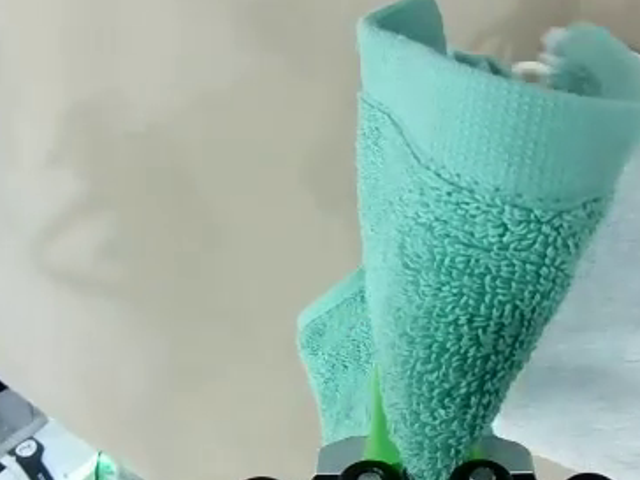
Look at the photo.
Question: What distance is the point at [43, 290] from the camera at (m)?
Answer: about 0.618 meters

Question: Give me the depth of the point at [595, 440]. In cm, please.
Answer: about 30.4 centimeters

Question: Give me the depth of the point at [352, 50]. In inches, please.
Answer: about 12.4 inches

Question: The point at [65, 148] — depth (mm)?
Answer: about 503 millimeters

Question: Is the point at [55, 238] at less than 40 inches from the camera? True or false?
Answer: true

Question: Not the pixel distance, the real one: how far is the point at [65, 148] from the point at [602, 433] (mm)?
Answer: about 448 millimeters

